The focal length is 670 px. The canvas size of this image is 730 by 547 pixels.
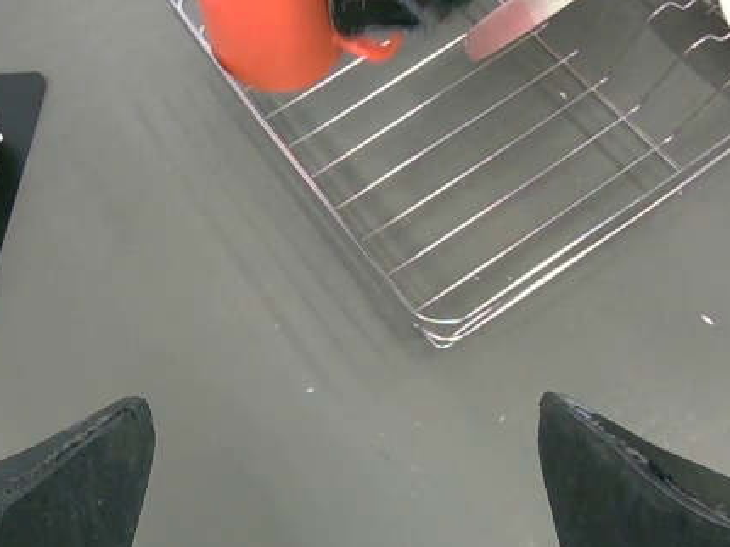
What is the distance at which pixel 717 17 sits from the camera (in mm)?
503

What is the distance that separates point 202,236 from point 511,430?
245mm

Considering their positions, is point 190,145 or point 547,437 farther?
point 190,145

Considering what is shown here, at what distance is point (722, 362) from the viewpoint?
404 millimetres

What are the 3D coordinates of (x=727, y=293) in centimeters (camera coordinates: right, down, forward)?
(22.6, 1.3, 42.1)

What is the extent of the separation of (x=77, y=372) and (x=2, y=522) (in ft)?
1.25

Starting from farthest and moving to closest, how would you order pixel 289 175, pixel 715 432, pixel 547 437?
1. pixel 289 175
2. pixel 715 432
3. pixel 547 437

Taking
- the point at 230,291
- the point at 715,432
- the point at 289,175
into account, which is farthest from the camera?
the point at 289,175

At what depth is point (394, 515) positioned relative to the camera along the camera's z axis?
38.2 centimetres

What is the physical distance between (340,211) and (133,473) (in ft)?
1.14

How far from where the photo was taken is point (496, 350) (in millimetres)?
417

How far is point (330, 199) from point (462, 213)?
0.302 ft

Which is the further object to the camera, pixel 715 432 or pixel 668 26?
pixel 668 26

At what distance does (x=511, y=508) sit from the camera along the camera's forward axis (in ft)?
1.24

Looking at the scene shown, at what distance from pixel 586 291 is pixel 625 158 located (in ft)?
0.34

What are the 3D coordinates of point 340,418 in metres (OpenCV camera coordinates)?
(-0.016, 0.090, 0.407)

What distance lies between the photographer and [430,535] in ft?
1.23

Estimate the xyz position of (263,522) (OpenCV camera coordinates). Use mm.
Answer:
(-61, 149, 385)

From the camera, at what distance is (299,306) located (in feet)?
1.44

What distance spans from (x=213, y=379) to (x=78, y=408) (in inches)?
3.61

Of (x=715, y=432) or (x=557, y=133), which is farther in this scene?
(x=557, y=133)

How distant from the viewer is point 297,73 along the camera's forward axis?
370mm

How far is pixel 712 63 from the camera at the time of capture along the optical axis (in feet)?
1.60
